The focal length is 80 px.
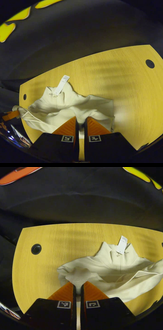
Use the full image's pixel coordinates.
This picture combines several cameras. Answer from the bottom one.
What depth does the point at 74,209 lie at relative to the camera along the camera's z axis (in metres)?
0.320

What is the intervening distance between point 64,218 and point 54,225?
0.078 meters

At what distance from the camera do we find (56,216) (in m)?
0.359

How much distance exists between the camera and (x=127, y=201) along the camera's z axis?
0.788ft

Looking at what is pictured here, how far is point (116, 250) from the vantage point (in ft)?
1.060

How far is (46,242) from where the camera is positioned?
0.350 metres

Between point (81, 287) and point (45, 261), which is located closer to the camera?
point (81, 287)

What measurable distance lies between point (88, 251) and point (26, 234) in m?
0.400

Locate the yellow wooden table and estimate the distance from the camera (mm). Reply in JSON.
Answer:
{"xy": [41, 268], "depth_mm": 296}

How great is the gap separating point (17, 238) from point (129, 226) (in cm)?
98.4

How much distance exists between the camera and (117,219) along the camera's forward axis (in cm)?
36.8

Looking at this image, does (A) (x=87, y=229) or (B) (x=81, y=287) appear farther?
(A) (x=87, y=229)

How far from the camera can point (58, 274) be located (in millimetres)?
287

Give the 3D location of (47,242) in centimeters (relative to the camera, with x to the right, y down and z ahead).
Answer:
(-16.9, -3.7, 35.0)

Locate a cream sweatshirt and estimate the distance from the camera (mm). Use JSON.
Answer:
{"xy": [129, 266], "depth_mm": 295}

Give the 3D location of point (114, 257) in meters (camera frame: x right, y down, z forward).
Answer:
(0.146, 0.046, 0.310)

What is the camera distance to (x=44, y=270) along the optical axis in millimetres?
292

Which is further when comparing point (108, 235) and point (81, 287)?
point (108, 235)

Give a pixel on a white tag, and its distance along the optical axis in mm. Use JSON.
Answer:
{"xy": [123, 244], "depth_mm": 336}

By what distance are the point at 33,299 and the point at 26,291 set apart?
6.1 cm
